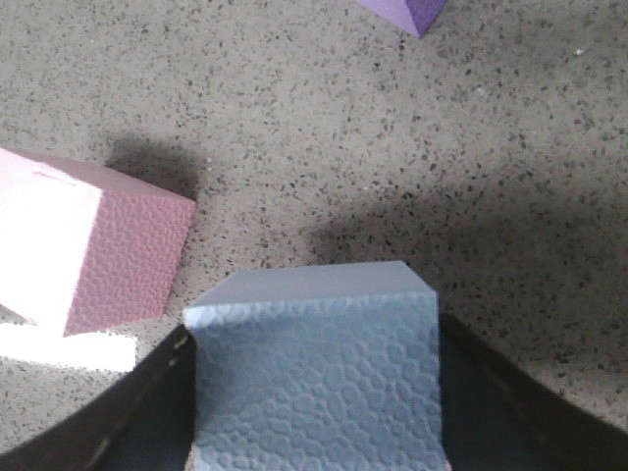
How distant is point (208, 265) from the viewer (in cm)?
23.1

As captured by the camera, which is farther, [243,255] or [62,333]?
[243,255]

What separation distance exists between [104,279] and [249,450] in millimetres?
110

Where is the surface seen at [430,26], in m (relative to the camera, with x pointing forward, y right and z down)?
(0.198, 0.048, -0.081)

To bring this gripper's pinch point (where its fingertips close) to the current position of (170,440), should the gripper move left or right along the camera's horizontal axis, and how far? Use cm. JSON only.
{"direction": "left", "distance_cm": 3.0}

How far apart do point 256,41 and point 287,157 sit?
57 millimetres

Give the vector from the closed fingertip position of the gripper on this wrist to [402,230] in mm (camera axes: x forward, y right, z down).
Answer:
(82, 35, -30)

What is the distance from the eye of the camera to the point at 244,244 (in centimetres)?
22.5

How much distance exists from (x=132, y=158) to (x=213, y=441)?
174mm

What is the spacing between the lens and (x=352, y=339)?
4.42 inches

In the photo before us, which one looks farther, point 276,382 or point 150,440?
point 276,382

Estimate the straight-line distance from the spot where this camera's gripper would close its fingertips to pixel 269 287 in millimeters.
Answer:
26

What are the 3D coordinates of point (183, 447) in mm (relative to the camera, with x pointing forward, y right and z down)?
(100, -26, 46)

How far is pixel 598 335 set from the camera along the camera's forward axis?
17.3cm

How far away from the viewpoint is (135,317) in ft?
0.722

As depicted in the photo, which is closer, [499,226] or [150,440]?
[150,440]

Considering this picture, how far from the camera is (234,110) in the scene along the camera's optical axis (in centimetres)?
23.0

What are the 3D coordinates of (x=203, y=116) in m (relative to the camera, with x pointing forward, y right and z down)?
(0.235, -0.052, -0.052)

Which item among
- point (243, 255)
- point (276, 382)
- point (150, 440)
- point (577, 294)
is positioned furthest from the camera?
point (243, 255)

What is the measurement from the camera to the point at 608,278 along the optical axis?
172mm

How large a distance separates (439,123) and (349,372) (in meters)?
0.120

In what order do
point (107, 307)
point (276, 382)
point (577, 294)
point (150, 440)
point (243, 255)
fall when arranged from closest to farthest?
point (150, 440) → point (276, 382) → point (577, 294) → point (107, 307) → point (243, 255)

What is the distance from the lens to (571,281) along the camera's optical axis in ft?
0.579

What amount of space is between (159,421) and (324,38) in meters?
0.176

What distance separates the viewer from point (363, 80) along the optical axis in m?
0.207

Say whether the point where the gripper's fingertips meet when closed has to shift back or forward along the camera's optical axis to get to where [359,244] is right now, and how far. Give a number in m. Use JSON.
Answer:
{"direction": "forward", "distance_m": 0.088}

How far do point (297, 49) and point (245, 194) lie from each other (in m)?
0.070
